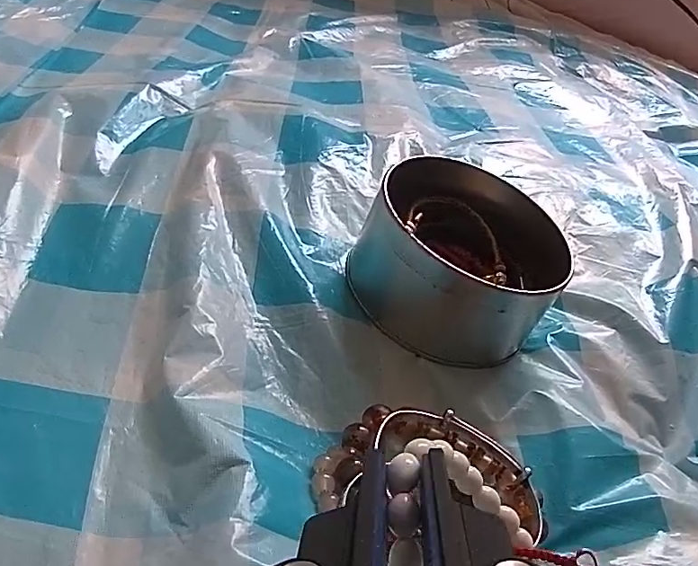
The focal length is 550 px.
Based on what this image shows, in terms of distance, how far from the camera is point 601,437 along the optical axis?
21.1 cm

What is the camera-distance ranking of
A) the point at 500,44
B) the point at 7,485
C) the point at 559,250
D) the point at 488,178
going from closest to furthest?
the point at 7,485
the point at 559,250
the point at 488,178
the point at 500,44

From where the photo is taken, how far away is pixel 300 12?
61.2 centimetres

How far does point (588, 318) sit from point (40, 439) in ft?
0.88

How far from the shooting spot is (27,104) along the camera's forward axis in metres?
0.30

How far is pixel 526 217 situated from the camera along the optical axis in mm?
281

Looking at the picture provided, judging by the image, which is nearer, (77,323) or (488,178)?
(77,323)

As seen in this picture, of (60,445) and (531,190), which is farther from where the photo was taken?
(531,190)

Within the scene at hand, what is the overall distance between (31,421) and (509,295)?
18.8 centimetres

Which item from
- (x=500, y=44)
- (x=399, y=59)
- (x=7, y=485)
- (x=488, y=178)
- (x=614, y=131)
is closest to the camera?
(x=7, y=485)

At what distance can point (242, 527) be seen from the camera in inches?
5.53

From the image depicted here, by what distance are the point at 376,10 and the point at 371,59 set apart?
20.8 centimetres

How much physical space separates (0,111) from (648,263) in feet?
1.38

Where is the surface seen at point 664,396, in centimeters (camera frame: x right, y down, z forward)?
(16.1, 5.6, 24.7)

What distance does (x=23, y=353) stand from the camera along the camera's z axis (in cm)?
18.7

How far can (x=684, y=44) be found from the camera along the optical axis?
791 millimetres

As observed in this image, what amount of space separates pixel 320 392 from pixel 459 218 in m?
0.13

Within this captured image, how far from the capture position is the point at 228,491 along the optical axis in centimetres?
15.2

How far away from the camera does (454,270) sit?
0.21 meters

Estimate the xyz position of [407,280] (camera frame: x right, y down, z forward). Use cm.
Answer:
(2.4, -0.1, 22.9)

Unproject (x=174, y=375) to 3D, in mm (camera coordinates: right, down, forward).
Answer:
(-62, 32, 188)

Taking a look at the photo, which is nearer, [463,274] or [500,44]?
[463,274]

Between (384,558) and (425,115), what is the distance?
38.7 centimetres
